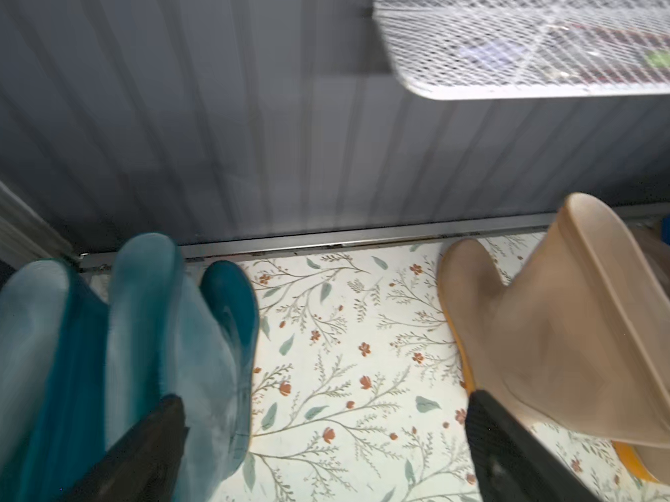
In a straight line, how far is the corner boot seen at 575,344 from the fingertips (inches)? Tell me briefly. Looks like 10.8 inches.
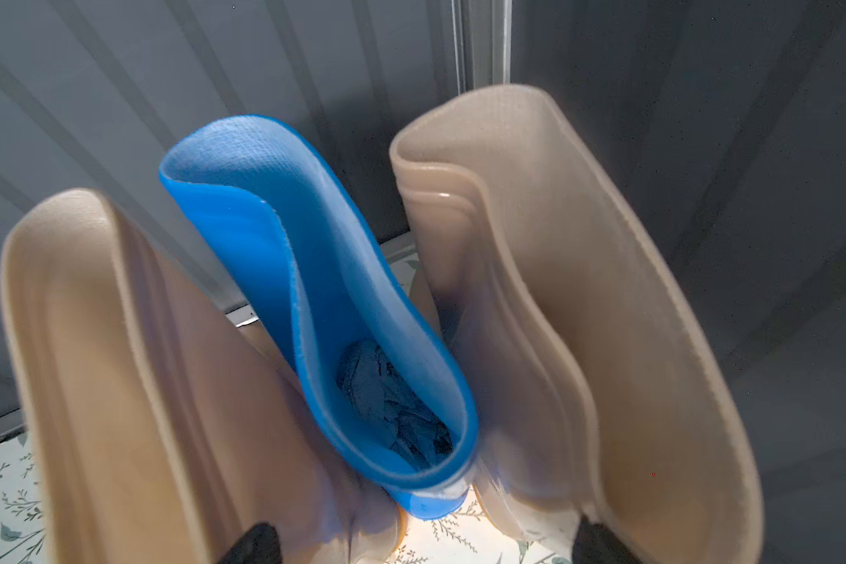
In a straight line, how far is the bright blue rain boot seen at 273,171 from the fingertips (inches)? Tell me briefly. Looks like 5.6 inches.
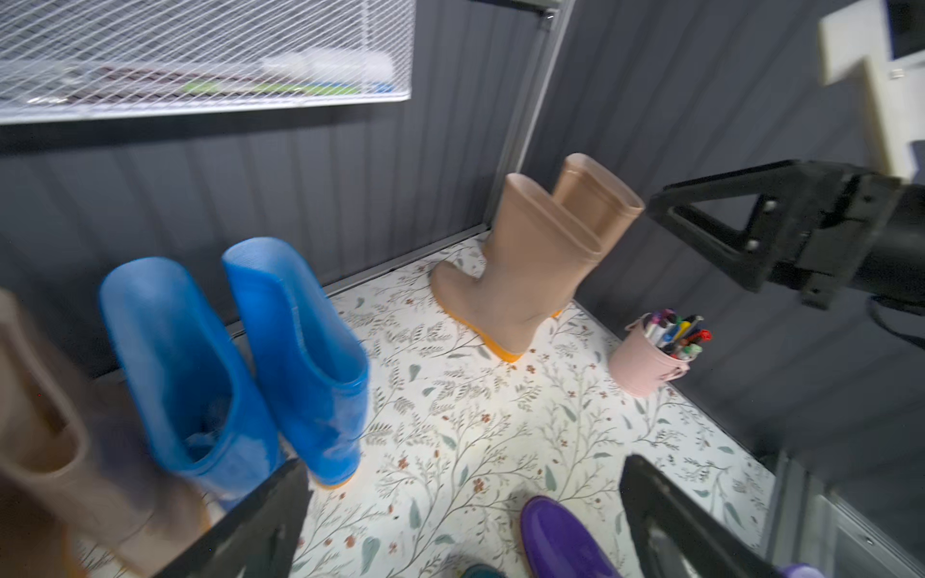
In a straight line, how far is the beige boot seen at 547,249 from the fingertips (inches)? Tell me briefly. Looks like 14.3 inches.
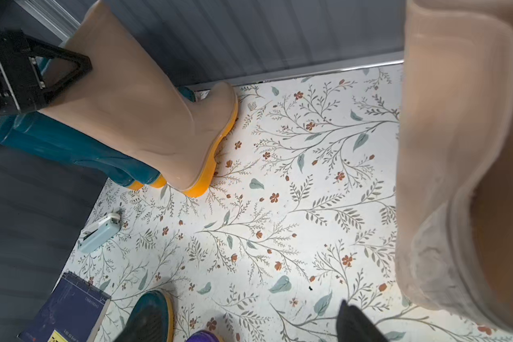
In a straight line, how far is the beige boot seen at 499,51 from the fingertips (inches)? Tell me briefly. Looks like 5.6 inches.
